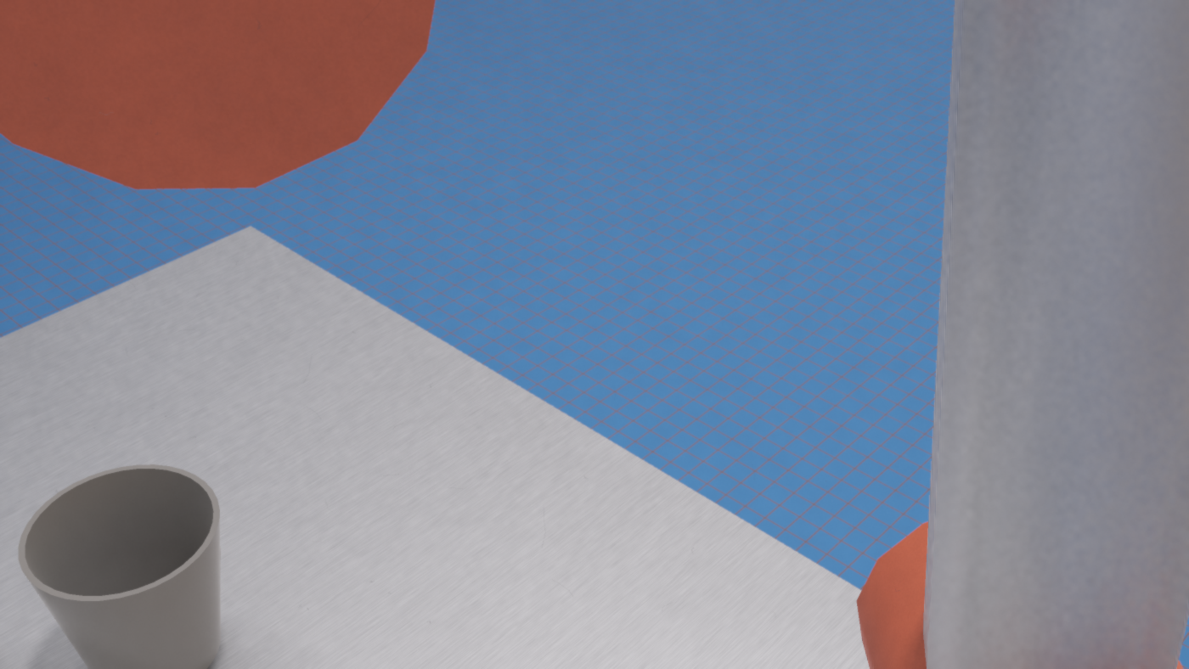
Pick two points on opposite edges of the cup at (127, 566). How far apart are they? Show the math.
Physical size ≈ 8.8 cm
Opposite edges: (20, 566), (219, 566)
Size in pixels = 219 - 20 = 199 px
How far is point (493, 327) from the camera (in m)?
2.476
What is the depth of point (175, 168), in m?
0.245
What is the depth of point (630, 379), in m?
2.341
